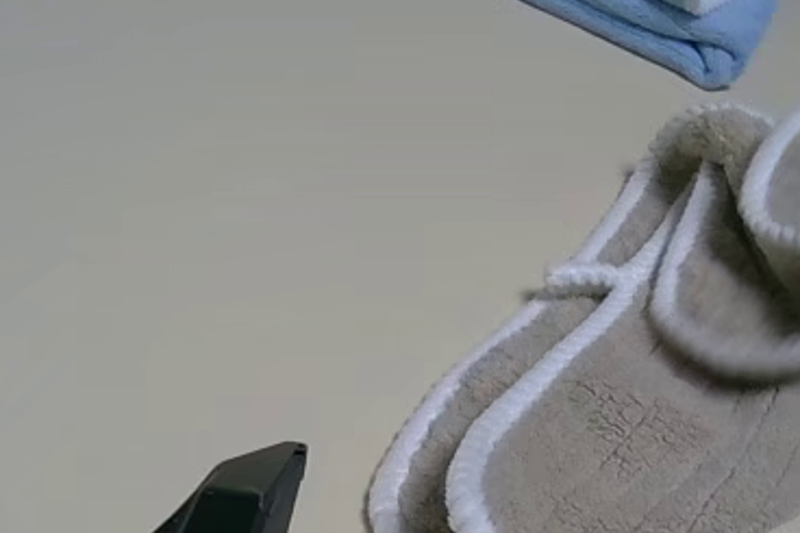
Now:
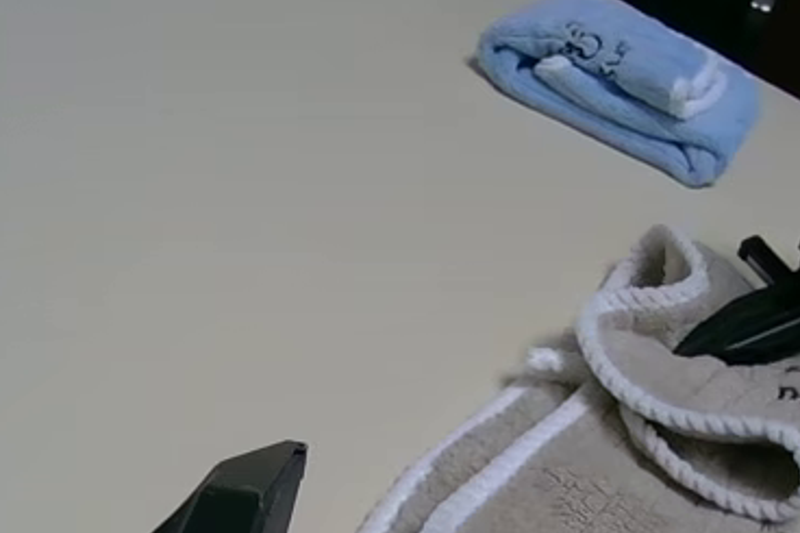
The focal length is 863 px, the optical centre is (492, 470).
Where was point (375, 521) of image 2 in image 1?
[406, 440]
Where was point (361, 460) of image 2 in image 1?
[387, 378]
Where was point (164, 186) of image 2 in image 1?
[158, 94]
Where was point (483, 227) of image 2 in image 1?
[495, 134]
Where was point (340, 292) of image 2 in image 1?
[351, 204]
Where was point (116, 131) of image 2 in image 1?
[102, 37]
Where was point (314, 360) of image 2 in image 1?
[330, 275]
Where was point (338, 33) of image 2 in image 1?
out of view
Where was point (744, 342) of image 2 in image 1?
moved
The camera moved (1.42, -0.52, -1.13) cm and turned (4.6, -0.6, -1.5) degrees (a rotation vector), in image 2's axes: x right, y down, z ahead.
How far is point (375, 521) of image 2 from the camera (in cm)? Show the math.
Same point in image 1: (406, 440)
Lens distortion: small
Without the rotation = (406, 440) rotated by (-4.6, 0.6, 1.5) degrees = (415, 507)
Shift in x = 415 - 375 = 40 px
Pixels from centre = 415 - 492 = -77 px
Depth = (focal length * move right - pixels from centre * move ahead) / shift = (863 * 1.42 - (-77) * (-1.13)) / 40 = (1225.46 - 87.01) / 40 = 1138.45 / 40 = 28.5 cm
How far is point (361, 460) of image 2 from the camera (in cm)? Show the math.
Same point in image 1: (387, 378)
Lens distortion: small
Without the rotation = (387, 378) rotated by (-4.6, 0.6, 1.5) degrees = (398, 445)
Shift in x = 398 - 361 = 37 px
Pixels from centre = 398 - 492 = -94 px
Depth = (focal length * move right - pixels from centre * move ahead) / shift = (863 * 1.42 - (-94) * (-1.13)) / 37 = (1225.46 - 106.22) / 37 = 1119.24 / 37 = 30.2 cm
